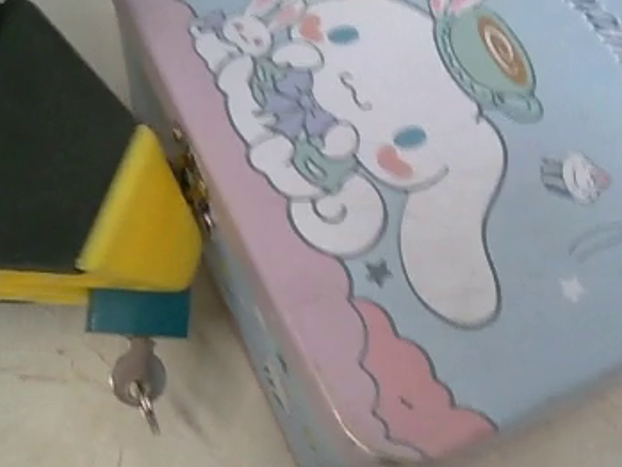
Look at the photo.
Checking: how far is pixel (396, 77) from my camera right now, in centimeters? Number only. 17.4
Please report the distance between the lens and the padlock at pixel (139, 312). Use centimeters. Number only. 17.0
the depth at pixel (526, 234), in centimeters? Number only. 15.3
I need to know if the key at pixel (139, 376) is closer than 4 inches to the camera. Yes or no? No.
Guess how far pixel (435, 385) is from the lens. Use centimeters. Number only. 13.2
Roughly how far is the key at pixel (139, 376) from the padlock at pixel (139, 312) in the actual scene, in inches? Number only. 0.7
